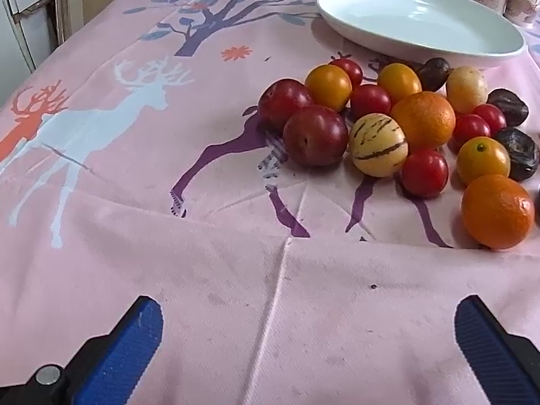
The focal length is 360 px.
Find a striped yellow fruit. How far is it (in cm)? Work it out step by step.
Location: (376, 141)
Endpoints: (378, 113), (378, 177)
Size in the image = 177 - 113 = 64 px
Real size ~ 3.9 cm
Depth = focal length * real size / size in the image = 360 * 3.9 / 64 = 21.9 cm
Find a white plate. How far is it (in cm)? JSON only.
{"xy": [411, 23], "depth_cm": 40.9}
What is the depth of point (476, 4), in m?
0.414
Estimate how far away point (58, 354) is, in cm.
14.1
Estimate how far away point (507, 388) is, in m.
0.073
